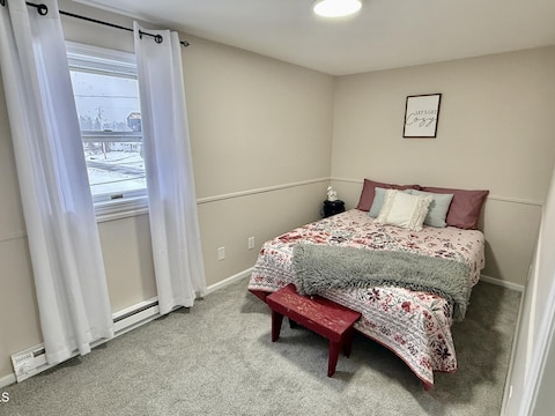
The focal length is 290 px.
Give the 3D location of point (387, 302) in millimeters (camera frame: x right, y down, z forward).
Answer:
(666, 567, 1761)

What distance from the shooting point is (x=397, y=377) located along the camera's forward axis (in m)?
1.82

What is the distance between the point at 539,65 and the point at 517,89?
22cm

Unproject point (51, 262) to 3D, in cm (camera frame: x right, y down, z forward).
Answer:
(-137, 33, 179)

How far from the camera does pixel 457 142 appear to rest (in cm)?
303

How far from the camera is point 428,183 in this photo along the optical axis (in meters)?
3.27

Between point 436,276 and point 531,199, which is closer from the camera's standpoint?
point 436,276

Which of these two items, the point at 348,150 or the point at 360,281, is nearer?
the point at 360,281

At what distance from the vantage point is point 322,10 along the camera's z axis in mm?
1792

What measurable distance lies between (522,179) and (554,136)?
1.38 ft

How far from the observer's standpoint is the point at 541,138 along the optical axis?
2.58 m

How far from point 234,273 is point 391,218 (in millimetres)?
1699

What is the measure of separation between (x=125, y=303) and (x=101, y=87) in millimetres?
1594

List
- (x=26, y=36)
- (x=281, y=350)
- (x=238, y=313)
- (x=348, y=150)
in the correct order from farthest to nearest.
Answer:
(x=348, y=150) > (x=238, y=313) > (x=281, y=350) > (x=26, y=36)

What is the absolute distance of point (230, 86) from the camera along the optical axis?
2638 millimetres

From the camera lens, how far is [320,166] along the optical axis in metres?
3.90

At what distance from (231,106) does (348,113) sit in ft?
5.73

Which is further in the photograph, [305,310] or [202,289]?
[202,289]

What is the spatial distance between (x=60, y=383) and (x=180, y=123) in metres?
1.85

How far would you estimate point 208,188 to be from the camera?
2.65 meters

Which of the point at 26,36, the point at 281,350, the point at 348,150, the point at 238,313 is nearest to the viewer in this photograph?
the point at 26,36

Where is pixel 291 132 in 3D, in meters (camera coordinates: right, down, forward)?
(0.17, -0.87, 3.36)

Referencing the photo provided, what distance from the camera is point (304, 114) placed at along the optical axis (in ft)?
11.4
